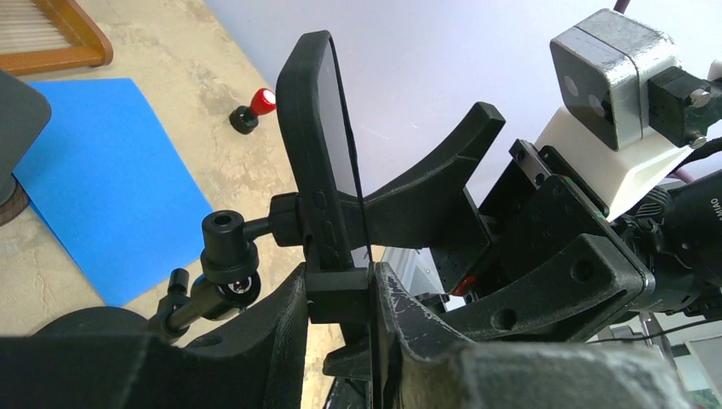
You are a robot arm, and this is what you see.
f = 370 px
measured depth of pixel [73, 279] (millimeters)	319
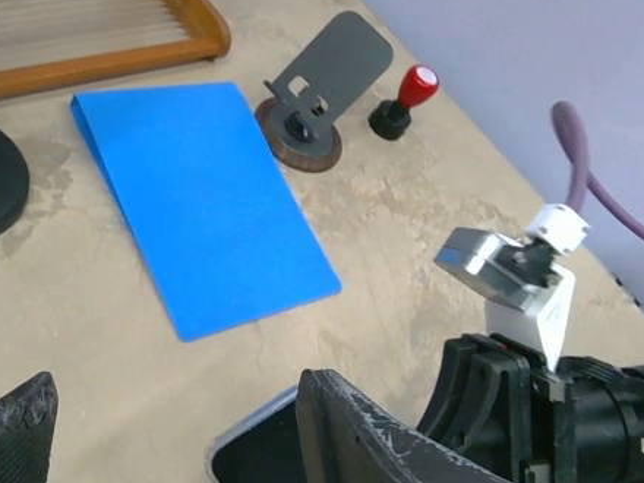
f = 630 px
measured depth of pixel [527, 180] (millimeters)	838
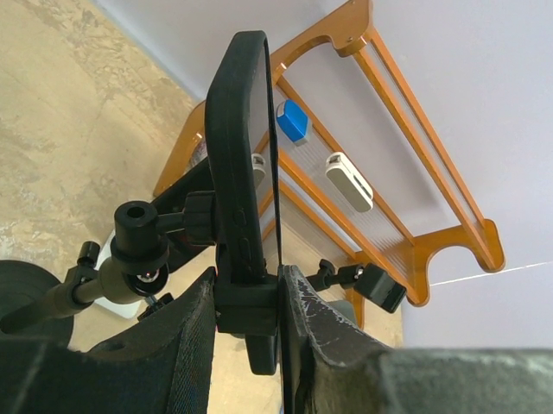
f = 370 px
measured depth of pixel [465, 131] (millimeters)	602
